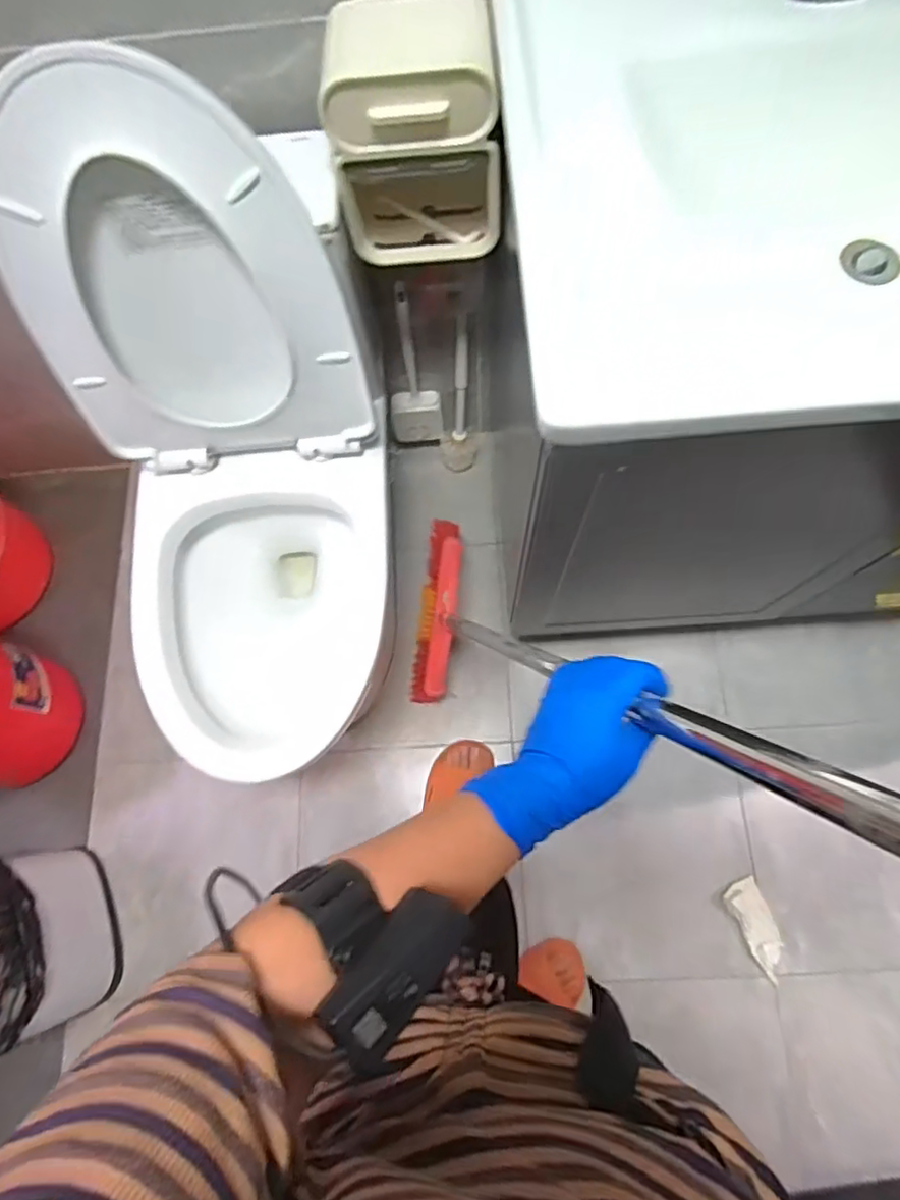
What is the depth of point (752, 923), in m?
1.05
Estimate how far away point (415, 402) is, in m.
1.12
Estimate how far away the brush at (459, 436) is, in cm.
119.7
